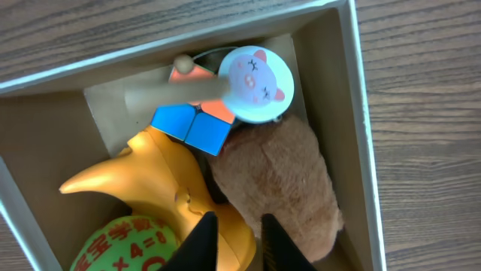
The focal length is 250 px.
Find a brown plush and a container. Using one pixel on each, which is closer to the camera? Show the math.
Brown plush: pixel (269, 172), depth ≈ 14.6 cm
Container: pixel (65, 129), depth ≈ 17.2 cm
Comparison: 14.6 < 17.2
Closer to the camera: brown plush
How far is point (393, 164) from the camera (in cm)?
23.3
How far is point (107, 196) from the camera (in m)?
0.195
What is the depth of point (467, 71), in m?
0.213
